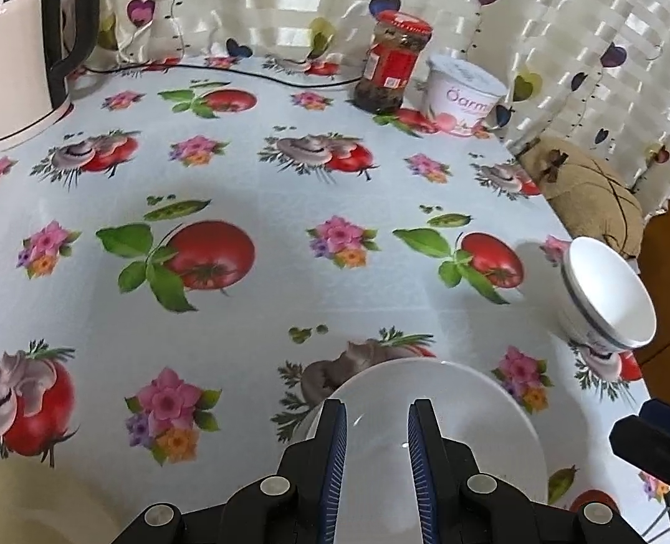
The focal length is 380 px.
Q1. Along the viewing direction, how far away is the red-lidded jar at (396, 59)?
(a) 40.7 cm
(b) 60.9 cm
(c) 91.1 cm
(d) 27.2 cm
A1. a

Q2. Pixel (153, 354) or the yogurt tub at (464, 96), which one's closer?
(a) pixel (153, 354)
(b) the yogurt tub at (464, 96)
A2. a

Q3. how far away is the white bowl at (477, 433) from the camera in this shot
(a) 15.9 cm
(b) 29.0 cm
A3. a

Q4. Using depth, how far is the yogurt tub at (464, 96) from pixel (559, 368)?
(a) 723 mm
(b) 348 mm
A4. b

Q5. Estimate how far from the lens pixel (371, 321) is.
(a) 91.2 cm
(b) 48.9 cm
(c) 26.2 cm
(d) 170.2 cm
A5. c

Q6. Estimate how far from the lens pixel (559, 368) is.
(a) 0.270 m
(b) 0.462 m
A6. a

